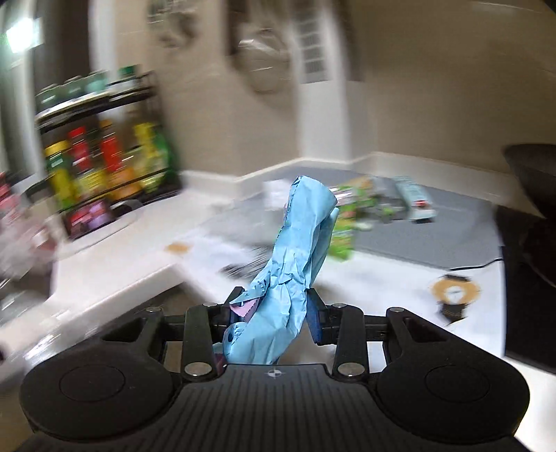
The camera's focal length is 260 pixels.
Question: How much greater is the camera distance to pixel column 170, row 306 than to pixel column 98, row 307? [millimeters] Just the number.
Answer: 100

Question: How far into the scene is pixel column 83, row 130, counting from the camera? [millimeters] Just the number.
Answer: 566

Question: Do you think pixel column 279, row 194 or pixel column 219, row 325 is closer to the camera?
Answer: pixel column 219, row 325

Question: How far do you reckon pixel column 279, row 194 is from pixel column 417, row 40? [millimeters] Just the number.
Answer: 546

Question: Need depth of pixel column 275, row 172 from the camera. [millimeters] Just the number.
Answer: 641

Question: How far is pixel column 417, row 40 from where the picture was taken? [millimeters] Just the number.
Answer: 447

Question: For the log: distance between pixel column 98, row 307 and pixel column 83, row 130? [millimeters] Just the number.
Answer: 567

